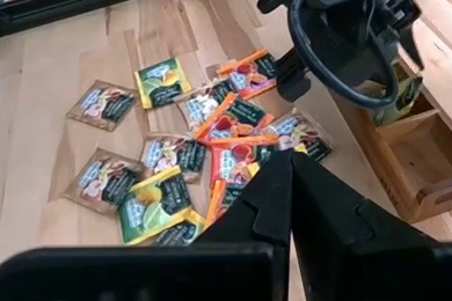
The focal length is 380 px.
How broad is the packet at (x=154, y=206)? Tell me briefly.
Answer: 7.6 cm or so.
